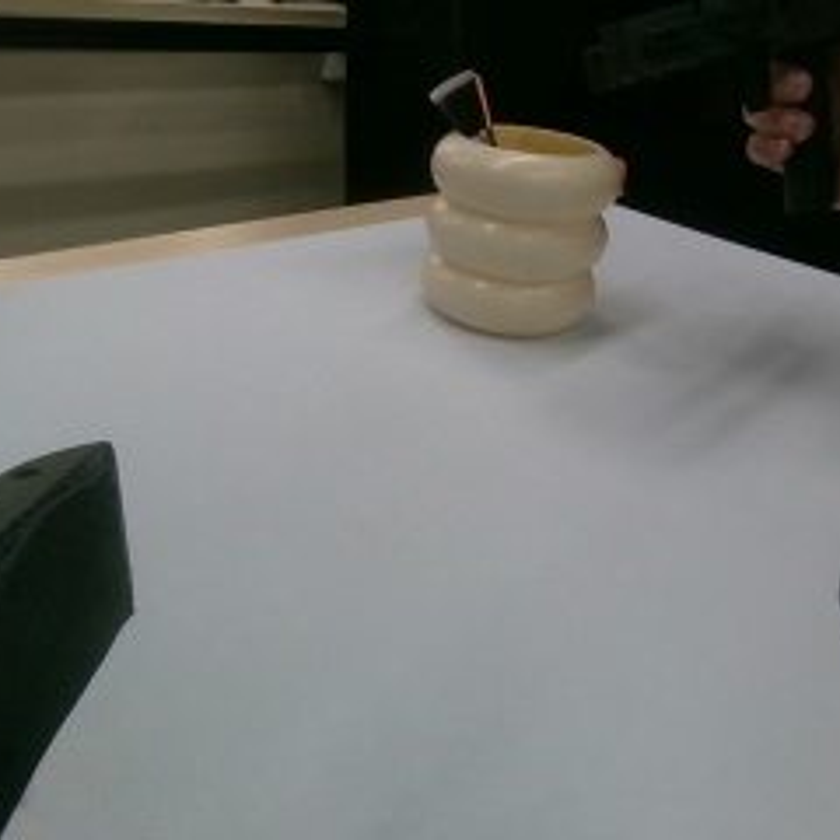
Quick one: is the cream ribbed holder under 0.05 metres wide? Reply YES or NO.
NO
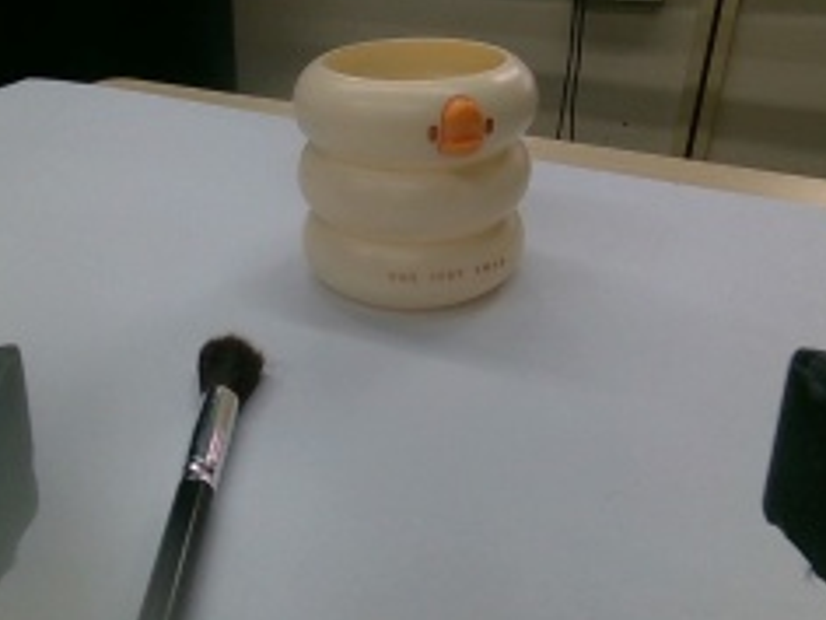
Quick one: is the cream ringed cup under 0.041 metres wide? Reply YES or NO.
NO
